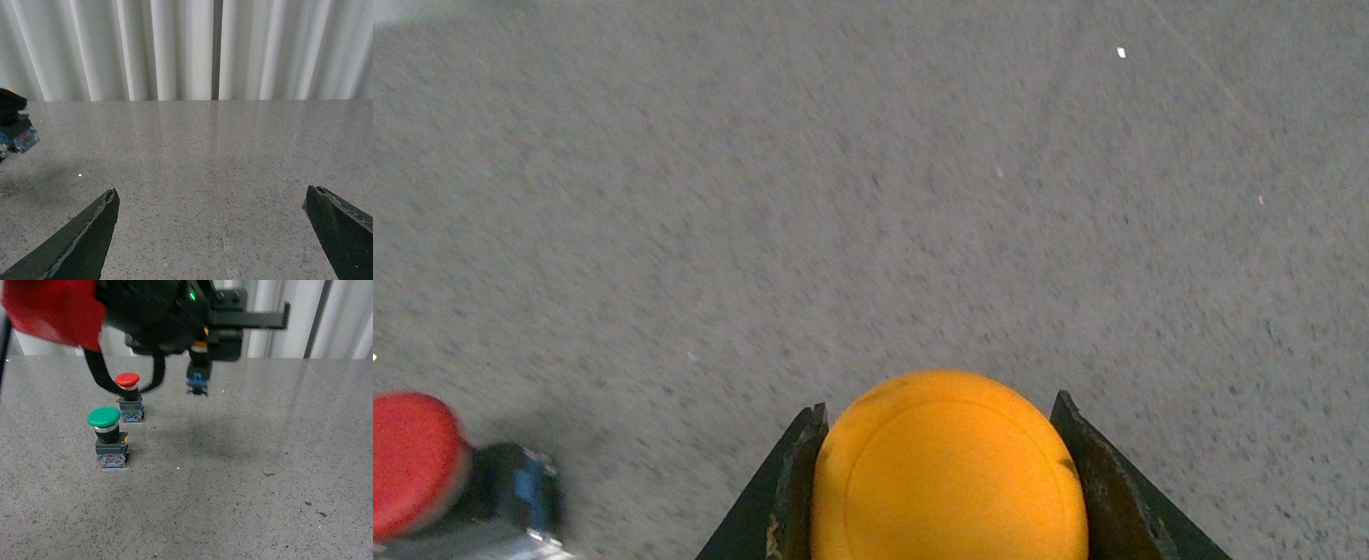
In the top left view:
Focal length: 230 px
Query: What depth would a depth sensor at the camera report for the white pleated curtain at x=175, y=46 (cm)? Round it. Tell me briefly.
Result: 63 cm from the camera.
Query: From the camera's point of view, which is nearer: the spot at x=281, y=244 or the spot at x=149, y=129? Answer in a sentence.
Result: The spot at x=281, y=244 is closer to the camera.
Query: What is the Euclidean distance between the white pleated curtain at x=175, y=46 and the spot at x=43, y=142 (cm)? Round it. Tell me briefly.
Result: 40 cm or so.
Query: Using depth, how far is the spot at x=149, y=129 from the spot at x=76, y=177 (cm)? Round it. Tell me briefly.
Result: About 19 cm apart.
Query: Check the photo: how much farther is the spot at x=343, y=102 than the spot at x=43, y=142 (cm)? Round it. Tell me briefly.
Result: Estimated 17 cm.
